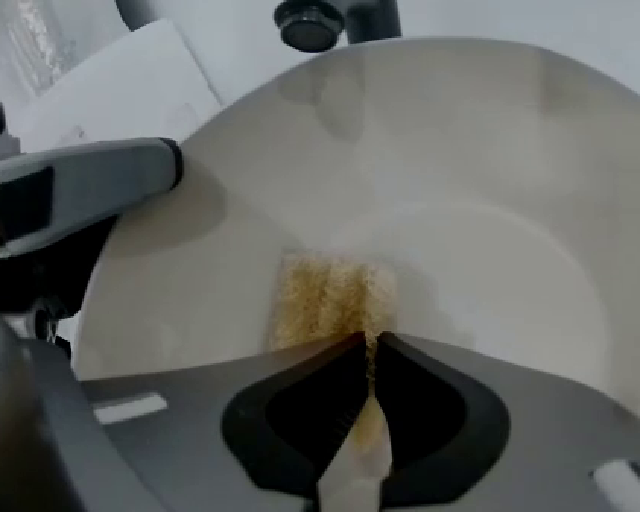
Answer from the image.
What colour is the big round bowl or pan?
It is an off-white or cream colour.
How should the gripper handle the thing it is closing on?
Grip it gently and lift slowly, as its rough, crinkly texture looks like it could crumble or deform.
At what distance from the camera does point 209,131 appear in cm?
10.0 cm
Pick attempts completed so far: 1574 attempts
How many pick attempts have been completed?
1574 attempts
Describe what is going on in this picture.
A gripper with black fingertips is reaching into a large, round, pale container and closing on a crinkly, tan piece. Another grey and black mechanical part comes in from the left. The surface around the container is white or light grey.
